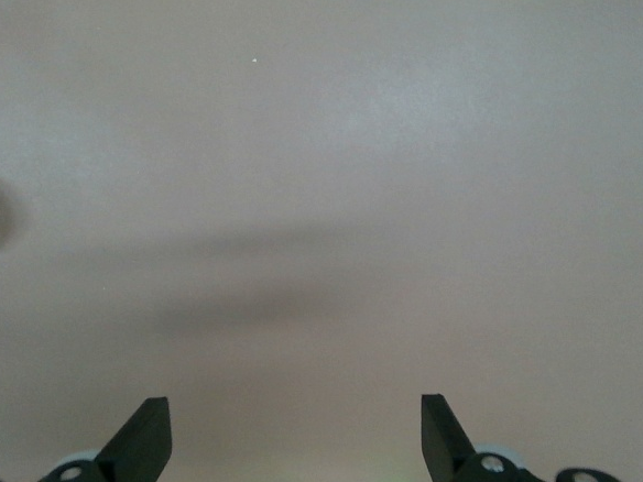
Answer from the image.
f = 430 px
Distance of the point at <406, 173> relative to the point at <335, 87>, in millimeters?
Just about 149 millimeters.

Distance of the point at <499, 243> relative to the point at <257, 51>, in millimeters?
Just about 421 millimeters.

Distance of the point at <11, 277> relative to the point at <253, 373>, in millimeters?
Just about 393 millimeters.

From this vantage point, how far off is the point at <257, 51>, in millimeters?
It's roughly 563 millimeters from the lens.

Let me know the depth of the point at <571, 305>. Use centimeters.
About 60.3 centimeters.

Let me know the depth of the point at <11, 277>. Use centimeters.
Approximately 64.0 centimeters.

